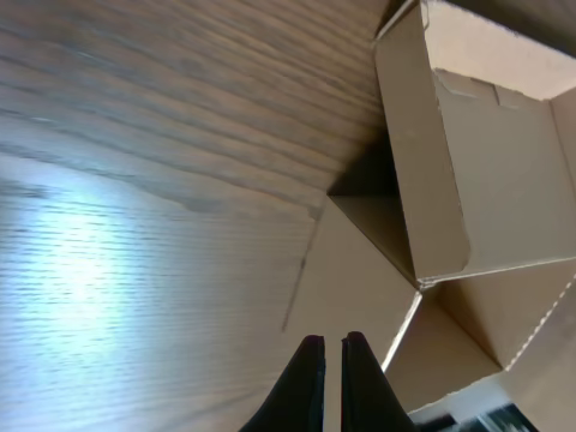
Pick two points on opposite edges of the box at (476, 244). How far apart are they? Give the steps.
Actual span ≈ 27.5 cm
Edge pixels: (423, 404), (542, 46)
Span in the image = √((542 - 423)² + (404 - 46)²) = 377 px
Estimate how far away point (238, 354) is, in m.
0.312
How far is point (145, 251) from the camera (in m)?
0.221
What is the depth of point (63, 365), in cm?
23.4
